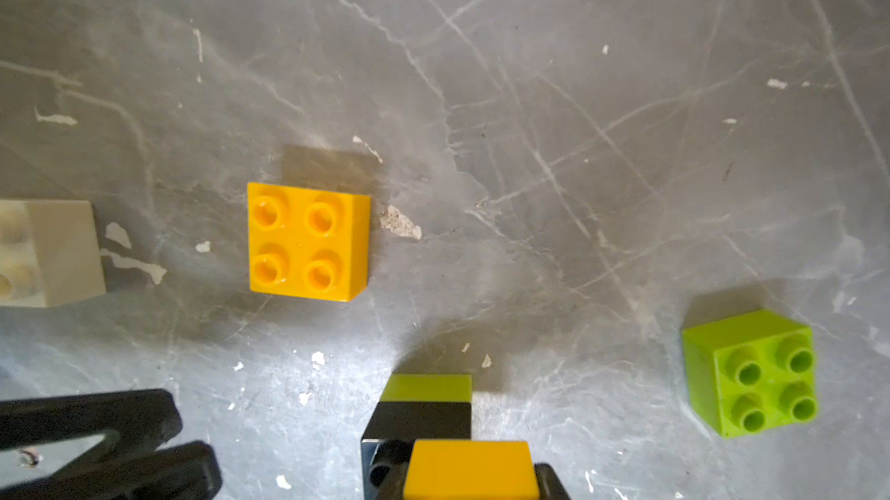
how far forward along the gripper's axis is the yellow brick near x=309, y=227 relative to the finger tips That'd be 3.6 centimeters.
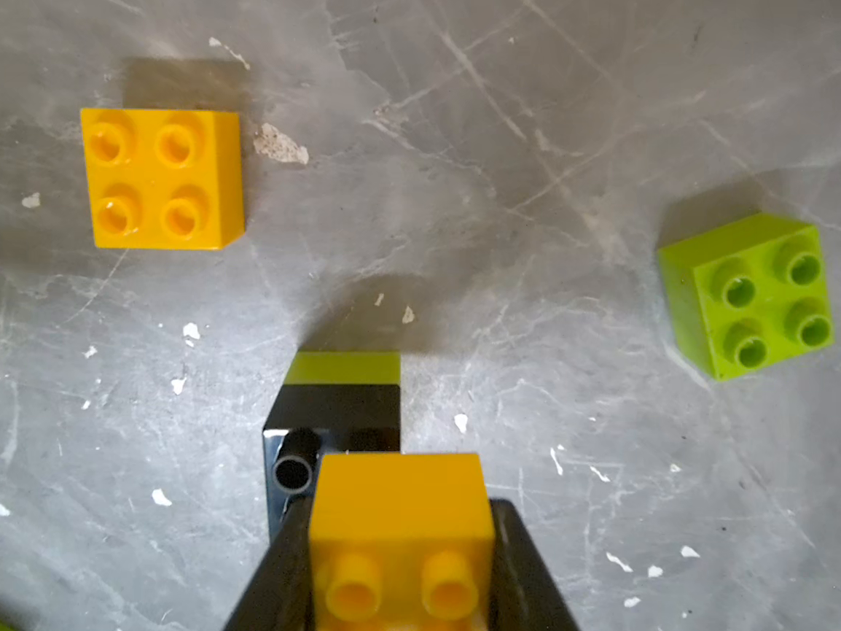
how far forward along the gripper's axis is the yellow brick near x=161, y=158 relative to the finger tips That'd be 4.8 centimeters.
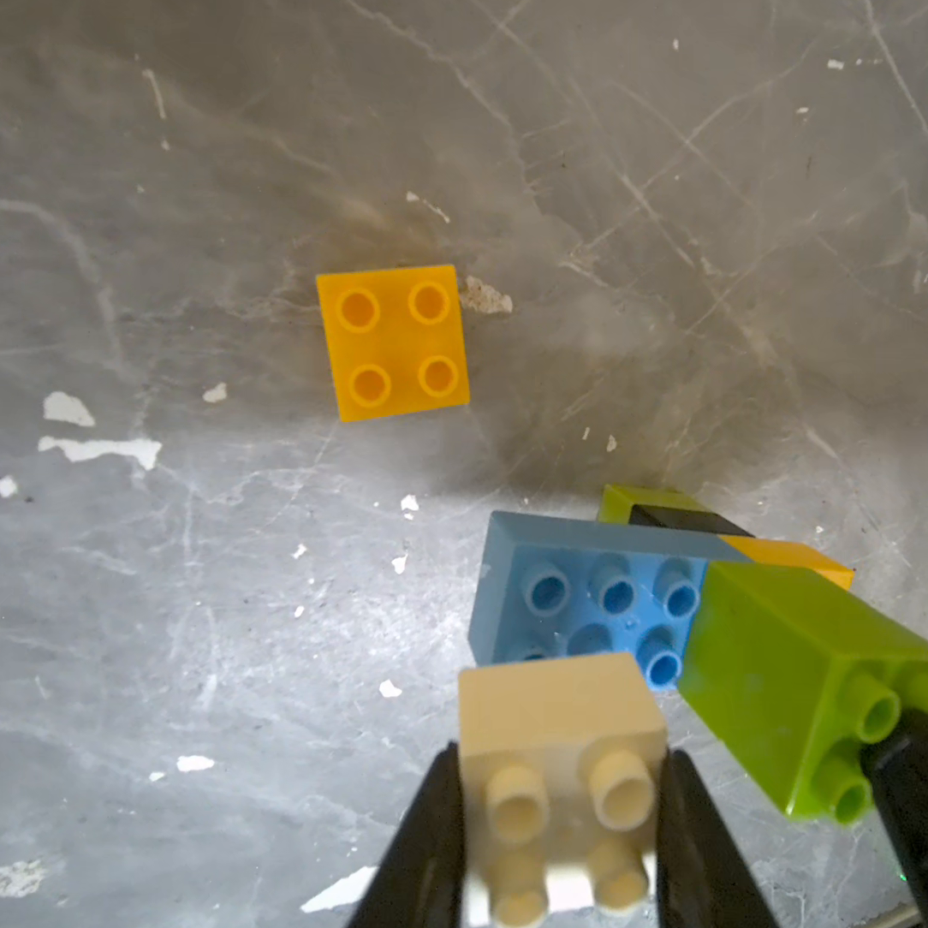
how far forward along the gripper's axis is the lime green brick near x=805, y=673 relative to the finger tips That'd be 1.2 centimeters.
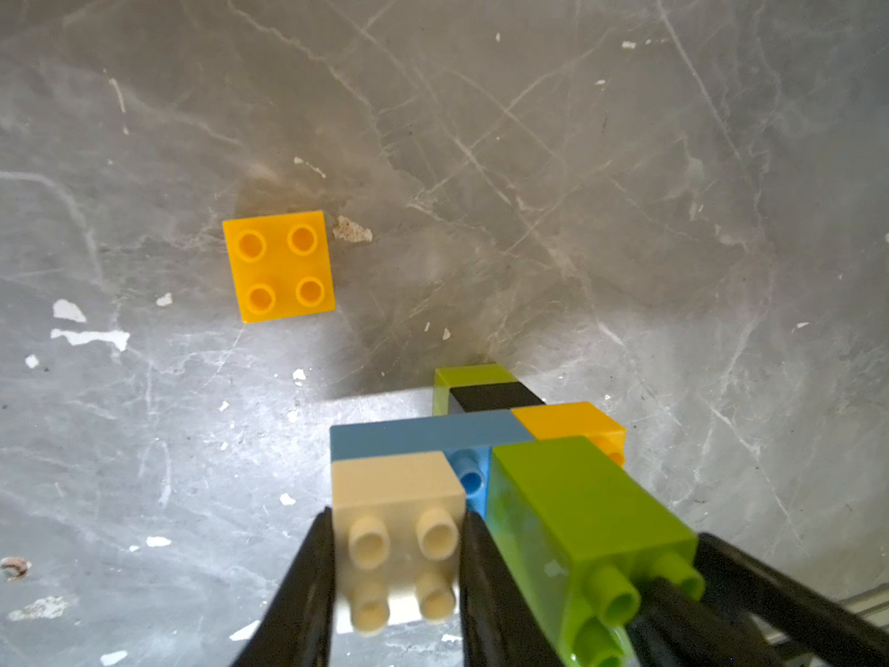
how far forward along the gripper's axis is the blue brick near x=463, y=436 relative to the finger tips That'd be 2.6 centimeters.
